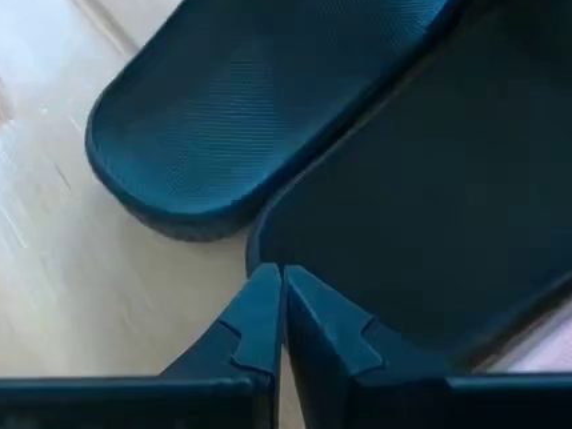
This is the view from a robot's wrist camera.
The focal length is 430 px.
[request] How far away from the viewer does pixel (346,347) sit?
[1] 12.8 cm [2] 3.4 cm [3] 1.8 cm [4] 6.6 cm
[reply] [4]
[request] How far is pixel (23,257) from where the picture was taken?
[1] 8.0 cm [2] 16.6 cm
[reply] [2]
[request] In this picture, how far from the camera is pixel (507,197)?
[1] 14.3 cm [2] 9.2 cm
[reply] [1]
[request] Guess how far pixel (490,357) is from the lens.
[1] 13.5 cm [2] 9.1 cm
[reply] [1]
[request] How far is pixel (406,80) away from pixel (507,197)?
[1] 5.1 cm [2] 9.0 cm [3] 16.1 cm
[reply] [1]
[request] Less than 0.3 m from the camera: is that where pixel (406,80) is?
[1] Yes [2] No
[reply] [1]
